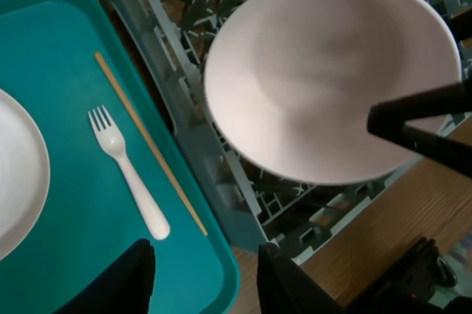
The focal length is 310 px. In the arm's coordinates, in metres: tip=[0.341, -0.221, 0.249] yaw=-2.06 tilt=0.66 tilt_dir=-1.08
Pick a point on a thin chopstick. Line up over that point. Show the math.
Thin chopstick: pixel (109, 74)
Going straight down, the gripper lands at: (112, 194)
Error right in the picture ≈ -0.010 m
Error up in the picture ≈ 0.129 m
Picture right, in the arm's axes = (cos(yaw), sin(yaw)) = (cos(-2.06), sin(-2.06)) = (-0.470, -0.883)
Picture up, in the arm's axes = (-sin(yaw), cos(yaw)) = (0.883, -0.470)
Move = error right * picture right + error up * picture up = -0.010 * (-0.470, -0.883) + 0.129 * (0.883, -0.470) = (0.119, -0.052) m
Target = tip + move = (0.341, -0.221) + (0.119, -0.052) = (0.460, -0.273) m
Distance to move = sqrt(0.119^2 + (-0.052)^2) = 0.130 m
Lined up before moving (within 0.02 m)? 0.130 >= 0.02, so no
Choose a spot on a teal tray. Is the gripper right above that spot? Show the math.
Teal tray: pixel (20, 36)
Going straight down, the gripper lands at: (112, 194)
Error right in the picture ≈ -0.095 m
Error up in the picture ≈ 0.158 m
Picture right, in the arm's axes = (cos(yaw), sin(yaw)) = (cos(-2.06), sin(-2.06)) = (-0.470, -0.883)
Picture up, in the arm's axes = (-sin(yaw), cos(yaw)) = (0.883, -0.470)
Move = error right * picture right + error up * picture up = -0.095 * (-0.470, -0.883) + 0.158 * (0.883, -0.470) = (0.184, 0.010) m
Target = tip + move = (0.341, -0.221) + (0.184, 0.010) = (0.525, -0.211) m
Distance to move = sqrt(0.184^2 + 0.010^2) = 0.184 m
Lined up (within 0.02 m)? 0.184 >= 0.02, so no
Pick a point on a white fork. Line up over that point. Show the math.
White fork: pixel (110, 140)
Going straight down, the gripper lands at: (112, 194)
Error right in the picture ≈ -0.005 m
Error up in the picture ≈ 0.058 m
Picture right, in the arm's axes = (cos(yaw), sin(yaw)) = (cos(-2.06), sin(-2.06)) = (-0.470, -0.883)
Picture up, in the arm's axes = (-sin(yaw), cos(yaw)) = (0.883, -0.470)
Move = error right * picture right + error up * picture up = -0.005 * (-0.470, -0.883) + 0.058 * (0.883, -0.470) = (0.054, -0.023) m
Target = tip + move = (0.341, -0.221) + (0.054, -0.023) = (0.395, -0.244) m
Distance to move = sqrt(0.054^2 + (-0.023)^2) = 0.059 m
Lined up before moving (within 0.02 m)? 0.059 >= 0.02, so no
